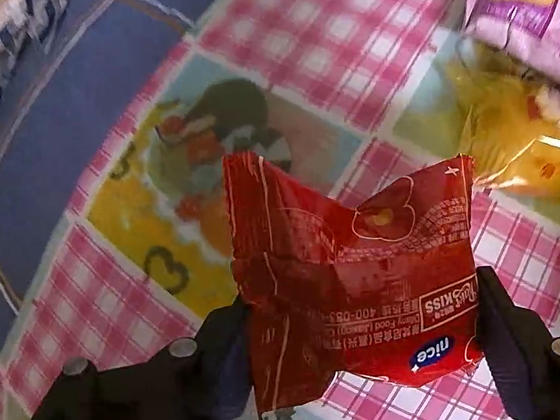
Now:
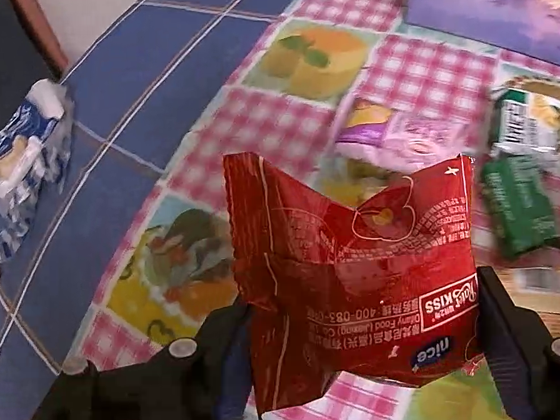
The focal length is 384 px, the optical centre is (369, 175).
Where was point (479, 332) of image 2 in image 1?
on the gripper
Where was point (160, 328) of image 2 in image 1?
[165, 261]
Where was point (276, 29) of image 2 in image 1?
out of view
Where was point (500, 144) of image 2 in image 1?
out of view
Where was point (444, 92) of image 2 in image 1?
out of view
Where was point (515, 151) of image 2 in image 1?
out of view
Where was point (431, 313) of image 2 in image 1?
moved
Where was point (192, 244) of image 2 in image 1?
[229, 132]
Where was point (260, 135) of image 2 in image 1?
out of view
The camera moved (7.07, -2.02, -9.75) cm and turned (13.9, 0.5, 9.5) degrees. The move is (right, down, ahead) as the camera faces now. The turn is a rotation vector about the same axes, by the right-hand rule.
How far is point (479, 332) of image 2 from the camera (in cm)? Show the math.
Match in image 1: it moves with the camera, so can't triangulate
Depth by eye ≈ 9.1 cm
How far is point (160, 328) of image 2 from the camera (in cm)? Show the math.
Match in image 1: (165, 261)
Lens distortion: too large to triangulate
Depth by eye ≈ 24.9 cm
